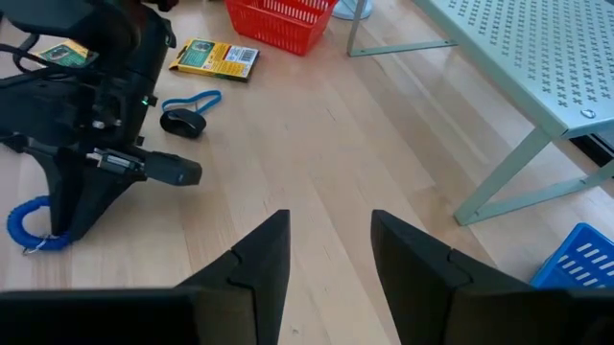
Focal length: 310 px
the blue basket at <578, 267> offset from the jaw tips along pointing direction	15.3cm
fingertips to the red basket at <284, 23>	41.3cm
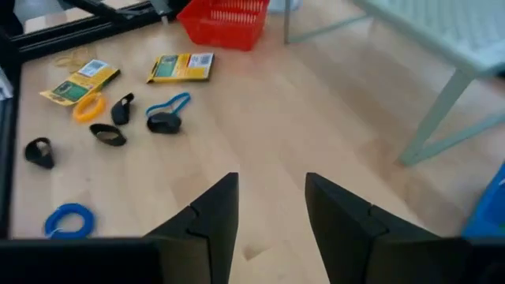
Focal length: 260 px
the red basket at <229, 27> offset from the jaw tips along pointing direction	39.9cm
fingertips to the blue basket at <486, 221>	24.4cm
